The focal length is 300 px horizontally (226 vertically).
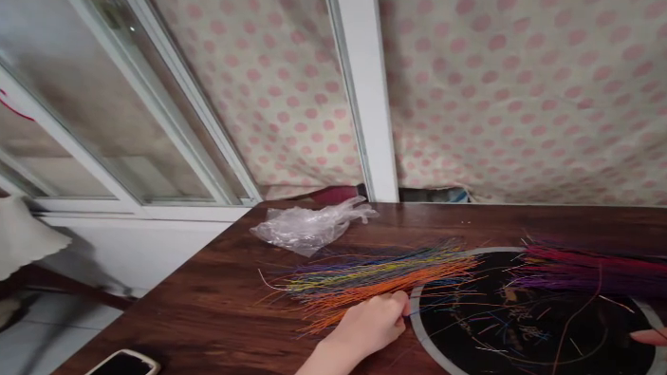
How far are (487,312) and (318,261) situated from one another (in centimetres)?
29.6

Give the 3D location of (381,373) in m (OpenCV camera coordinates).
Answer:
(0.049, 0.276, 0.278)

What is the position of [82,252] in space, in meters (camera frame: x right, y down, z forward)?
(-0.993, 0.365, 1.358)

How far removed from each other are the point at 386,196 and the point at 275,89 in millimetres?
348

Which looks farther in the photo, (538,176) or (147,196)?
(147,196)

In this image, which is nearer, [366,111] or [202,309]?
[202,309]

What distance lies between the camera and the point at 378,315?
28.4 cm

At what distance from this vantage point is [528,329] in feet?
0.959

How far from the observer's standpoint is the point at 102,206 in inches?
40.97

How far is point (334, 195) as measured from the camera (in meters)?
0.952

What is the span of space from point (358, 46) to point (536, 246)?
0.496 m

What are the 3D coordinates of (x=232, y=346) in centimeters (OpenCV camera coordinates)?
(-13.4, 27.3, 36.4)

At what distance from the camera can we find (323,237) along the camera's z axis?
54.9 cm

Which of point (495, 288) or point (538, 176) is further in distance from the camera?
point (538, 176)

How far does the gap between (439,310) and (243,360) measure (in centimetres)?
26.4

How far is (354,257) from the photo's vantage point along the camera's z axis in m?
0.504

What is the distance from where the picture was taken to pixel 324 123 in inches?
27.28

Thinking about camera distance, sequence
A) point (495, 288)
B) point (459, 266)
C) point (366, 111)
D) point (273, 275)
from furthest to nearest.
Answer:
point (366, 111) → point (273, 275) → point (459, 266) → point (495, 288)

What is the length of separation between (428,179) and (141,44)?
25.37 inches

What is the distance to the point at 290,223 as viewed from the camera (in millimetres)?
589

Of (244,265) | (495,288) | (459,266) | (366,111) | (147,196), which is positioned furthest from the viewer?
(147,196)

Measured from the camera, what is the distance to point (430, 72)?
60.9 centimetres

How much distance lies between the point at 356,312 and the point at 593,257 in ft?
1.182
